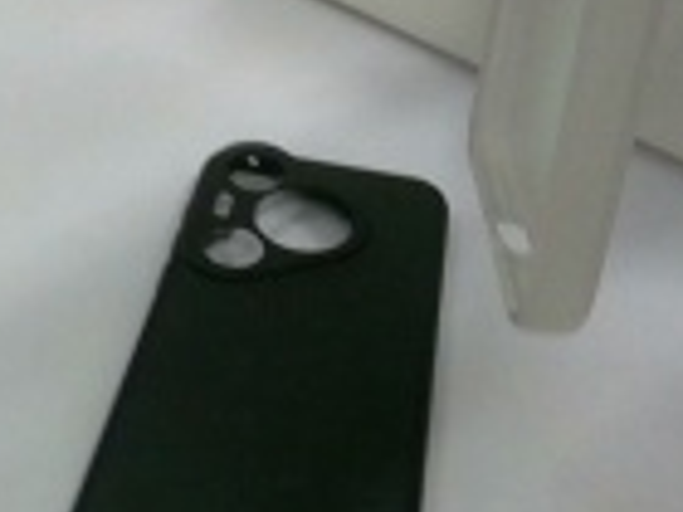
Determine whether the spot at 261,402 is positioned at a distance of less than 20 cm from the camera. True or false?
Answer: false
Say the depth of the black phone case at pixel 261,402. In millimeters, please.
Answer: roughly 267 mm
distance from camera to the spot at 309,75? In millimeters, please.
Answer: roughly 392 mm
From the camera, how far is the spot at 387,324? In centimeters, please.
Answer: roughly 29.2 cm
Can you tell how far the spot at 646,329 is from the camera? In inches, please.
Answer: roughly 12.6 in
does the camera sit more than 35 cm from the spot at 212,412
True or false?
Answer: false
